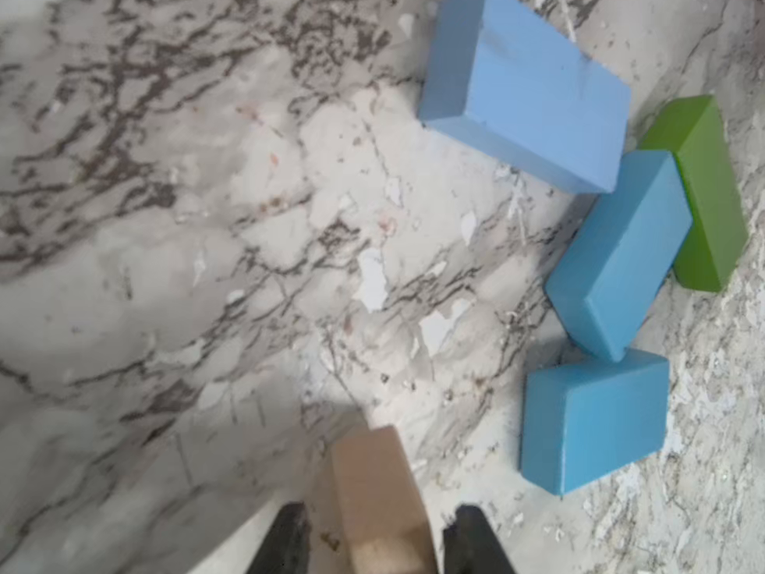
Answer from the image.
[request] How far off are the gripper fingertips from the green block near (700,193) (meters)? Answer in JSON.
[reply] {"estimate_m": 0.147}
